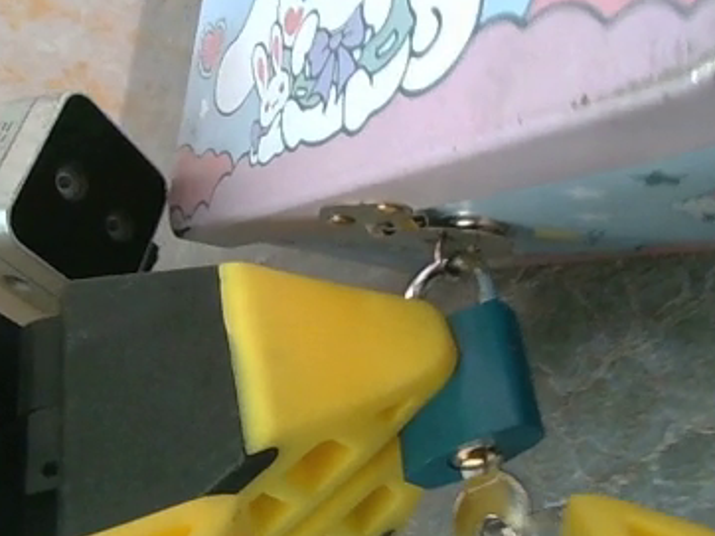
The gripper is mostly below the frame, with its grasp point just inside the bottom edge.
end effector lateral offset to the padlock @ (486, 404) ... Right by 12 millimeters
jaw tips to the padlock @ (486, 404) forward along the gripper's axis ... 29 millimeters
